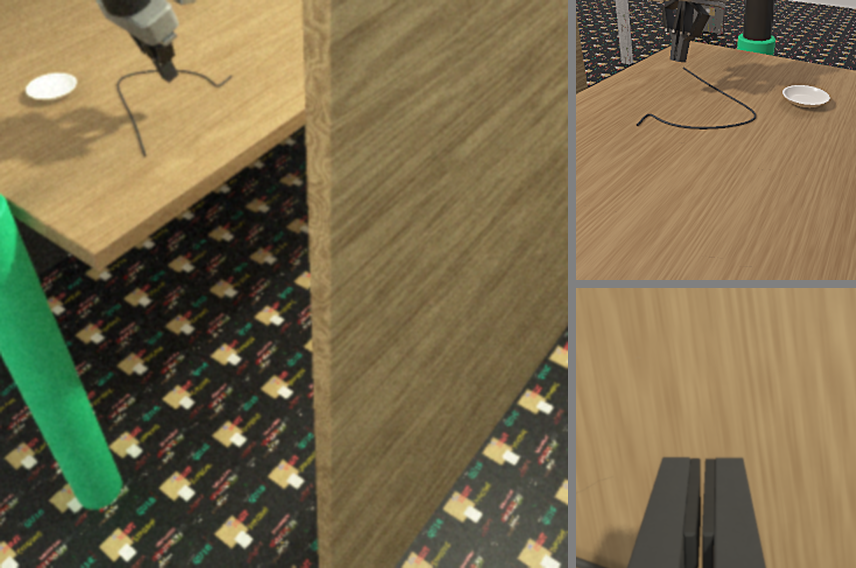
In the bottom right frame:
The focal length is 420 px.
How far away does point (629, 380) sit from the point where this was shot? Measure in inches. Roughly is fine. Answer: 6 inches
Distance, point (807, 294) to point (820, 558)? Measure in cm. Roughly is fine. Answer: 10 centimeters
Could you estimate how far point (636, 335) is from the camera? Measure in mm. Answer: 156 millimeters
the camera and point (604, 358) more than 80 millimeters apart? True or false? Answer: true
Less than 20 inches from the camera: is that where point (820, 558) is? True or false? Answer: true
